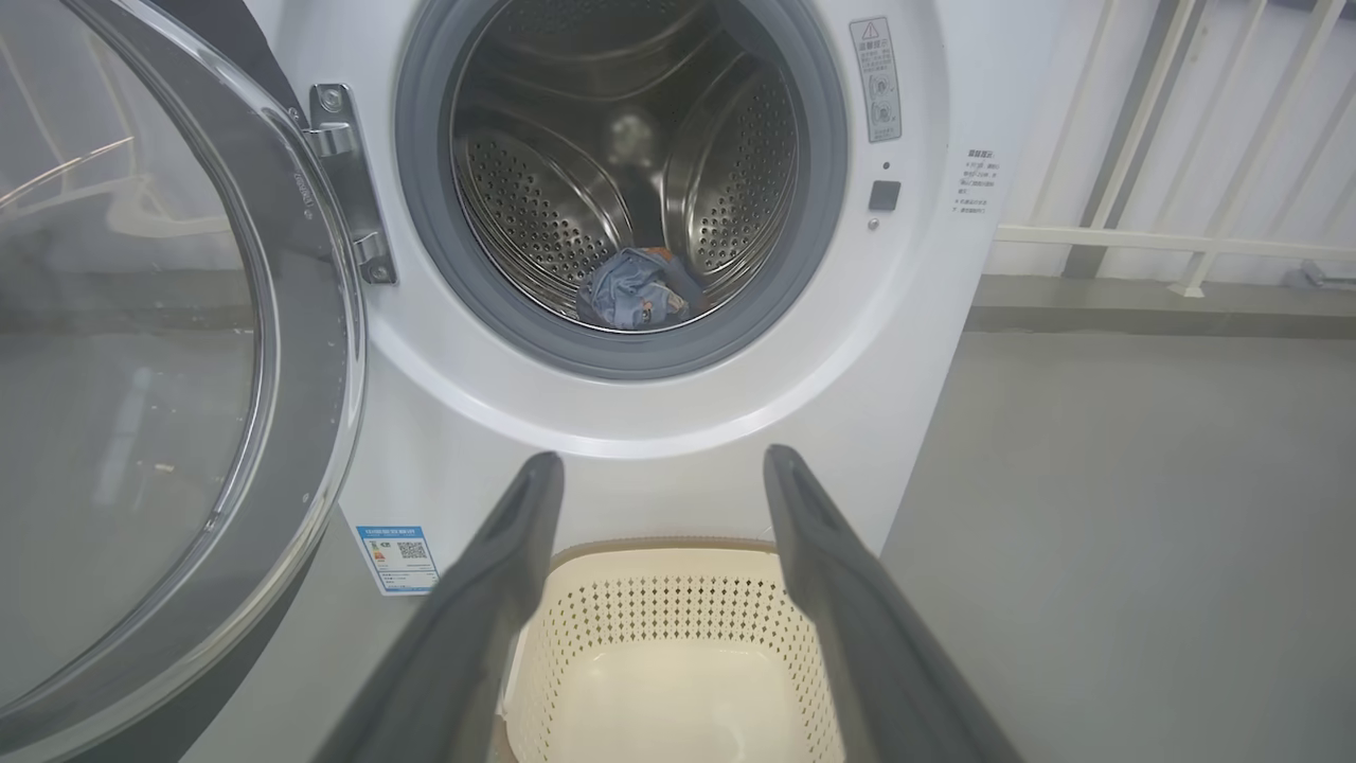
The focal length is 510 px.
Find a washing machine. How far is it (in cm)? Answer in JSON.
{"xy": [703, 134], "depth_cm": 59.4}
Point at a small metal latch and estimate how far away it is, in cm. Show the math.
Position in the image: (336, 136)
Opposite edges: (320, 85), (369, 282)
Span in the image = √((369 - 320)² + (282 - 85)²) = 203 px
True span ≈ 13.4 cm
Distance from the camera = focal length × true span / span in the image = 510 × 13.4 / 203 = 33.7 cm
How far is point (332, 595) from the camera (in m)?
0.563
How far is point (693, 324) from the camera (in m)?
0.472
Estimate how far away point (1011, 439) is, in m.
0.843
